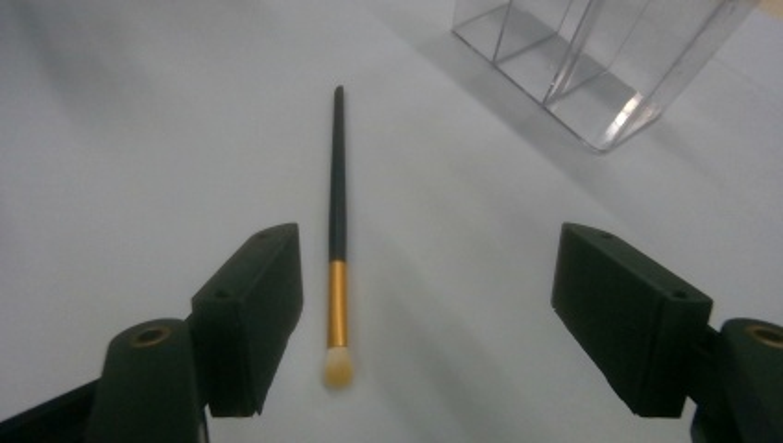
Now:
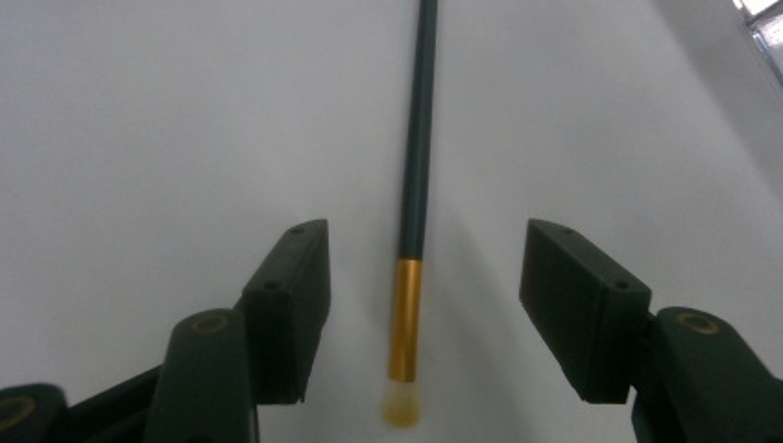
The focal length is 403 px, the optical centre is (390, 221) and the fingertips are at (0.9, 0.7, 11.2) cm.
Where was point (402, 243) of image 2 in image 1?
[331, 250]
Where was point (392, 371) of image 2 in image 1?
[329, 342]
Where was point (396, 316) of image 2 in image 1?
[329, 303]
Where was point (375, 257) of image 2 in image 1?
[313, 260]
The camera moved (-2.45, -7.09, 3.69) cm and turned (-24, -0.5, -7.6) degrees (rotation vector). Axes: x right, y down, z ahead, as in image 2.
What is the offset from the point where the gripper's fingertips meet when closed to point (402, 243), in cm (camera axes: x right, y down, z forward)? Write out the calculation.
In image 1: (331, 250)
Lens distortion: small
Corrected for the turn = (331, 250) rotated by (24, 0.5, 7.6) degrees = (339, 67)
Shift in y = 67 - 243 = -176 px
Pixels from centre = 67 - 221 = -154 px
Depth = (focal length × move down - pixels from centre × move ahead) / shift = (403 × (-7.09) - (-154) × 3.69) / (-176) = (-2857.27 - (-568.26)) / (-176) = -2289.01 / (-176) = 13.0 cm
Right of the camera = (x - centre x) × depth / focal length = (402 - 390) × 13.0 / 403 = 0.4 cm
Down from the camera = (y - centre y) × depth / focal length = (243 - 221) × 13.0 / 403 = 0.7 cm
Offset = (right, down, depth) - fingertips = (0.4, 0.7, 13.0) - (0.9, 0.7, 11.2) = (-0.5, 0.0, 1.8) cm
Would the fingertips close on that exact spot? no
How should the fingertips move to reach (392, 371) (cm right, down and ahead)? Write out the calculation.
In image 1: (329, 342)
Lens distortion: small
Corrected for the turn = (329, 342) rotated by (24, 0.5, 7.6) degrees = (331, 161)
Shift in y = 161 - 371 = -210 px
Pixels from centre = 161 - 221 = -60 px
Depth = (focal length × move down - pixels from centre × move ahead) / shift = (403 × (-7.09) - (-60) × 3.69) / (-210) = (-2857.27 - (-221.4)) / (-210) = -2635.87 / (-210) = 12.6 cm
Right of the camera = (x - centre x) × depth / focal length = (392 - 390) × 12.6 / 403 = 0.1 cm
Down from the camera = (y - centre y) × depth / focal length = (371 - 221) × 12.6 / 403 = 4.7 cm
Offset = (right, down, depth) - fingertips = (0.1, 4.7, 12.6) - (0.9, 0.7, 11.2) = (-0.8, 4.0, 1.4) cm
Would the fingertips close on that exact spot? no
